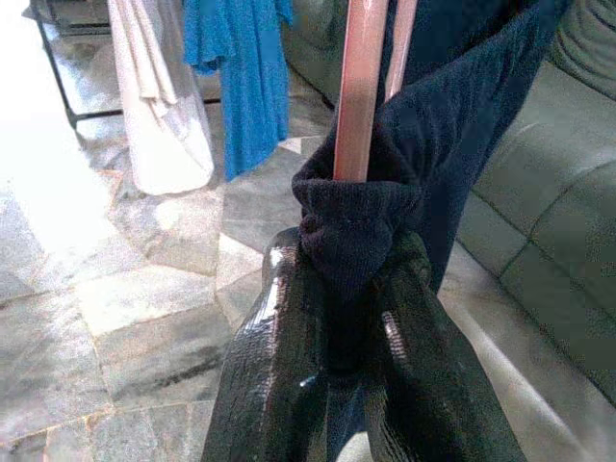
Can you tell how far the spot at (205, 269) is from the camera?
A. 38.3 in
B. 163.9 in
C. 100.9 in
D. 62.1 in
A

Can you tell how far the spot at (156, 134) is from the camera?
A. 55.2 in
B. 38.8 in
B

Can you tell how far the spot at (103, 248) is from the camera?
A. 38.3 in
B. 163.2 in
C. 79.1 in
A

Can you tell how far the spot at (234, 142) is from the camera?
A. 195.0 in
B. 91.7 in
C. 414.6 in
D. 43.1 in
D

Can you tell how far the spot at (42, 189) is from the camera?
A. 42.5 in
B. 26.9 in
C. 106.4 in
D. 67.3 in
A

Can you tell how far the spot at (145, 162) is from the camera?
A. 40.8 in
B. 4.0 in
C. 8.7 in
D. 18.8 in
A

From this vantage point, how far off is the spot at (64, 315)?
A. 33.3 in
B. 114.2 in
C. 61.7 in
A

What is the direct line distance between the spot at (205, 269) and the spot at (103, 248)?
A. 5.1 in
B. 2.5 in
C. 10.4 in
D. 1.2 in
C

